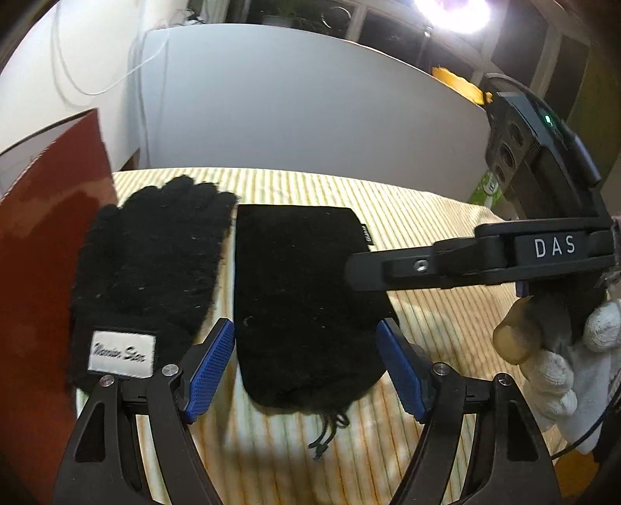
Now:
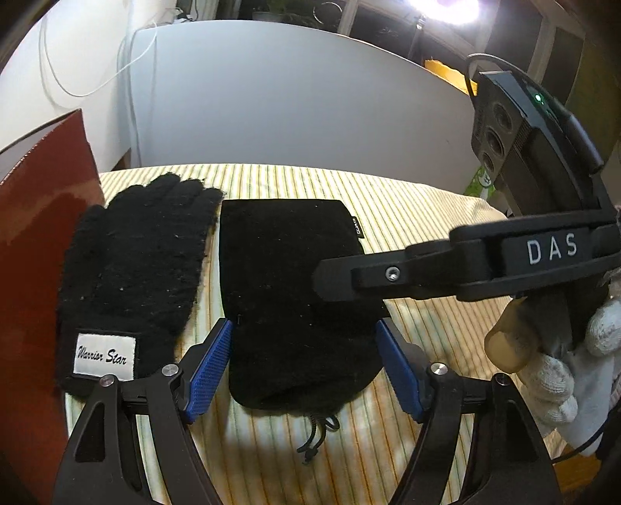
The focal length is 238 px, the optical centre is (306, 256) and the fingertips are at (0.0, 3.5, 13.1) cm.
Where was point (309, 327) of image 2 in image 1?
[321, 329]
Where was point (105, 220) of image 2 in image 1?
[118, 220]
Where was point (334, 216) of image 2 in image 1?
[345, 223]
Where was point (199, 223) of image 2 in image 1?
[214, 226]
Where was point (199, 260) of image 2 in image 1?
[215, 262]
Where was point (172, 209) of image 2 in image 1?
[187, 212]
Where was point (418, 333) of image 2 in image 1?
[422, 335]
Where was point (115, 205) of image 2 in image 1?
[130, 205]
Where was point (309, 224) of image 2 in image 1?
[320, 231]
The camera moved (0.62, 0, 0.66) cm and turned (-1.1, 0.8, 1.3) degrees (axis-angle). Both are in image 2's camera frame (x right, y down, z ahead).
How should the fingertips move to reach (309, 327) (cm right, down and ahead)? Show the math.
Same point in image 1: (321, 329)
Lens distortion: too large to triangulate
Estimated depth ≈ 11.6 cm
Right of the camera = (x - centre x) * depth / focal length = (309 - 306) * 11.6 / 238 = 0.1 cm
Down from the camera = (y - centre y) * depth / focal length = (327 - 256) * 11.6 / 238 = 3.5 cm
Offset = (right, down, depth) - fingertips = (0.1, 3.5, 11.6) - (0.0, 3.5, 13.1) = (0.1, 0.0, -1.5) cm
Between the fingers? yes
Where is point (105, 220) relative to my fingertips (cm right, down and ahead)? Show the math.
Same point in image 1: (118, 220)
Lens distortion: too large to triangulate
Estimated depth ≈ 12.1 cm
Right of the camera ≈ -14.1 cm
Down from the camera ≈ -2.5 cm
Offset = (right, down, depth) - fingertips = (-14.1, -2.5, 12.1) - (0.0, 3.5, 13.1) = (-14.1, -6.0, -1.0) cm
Between the fingers? no
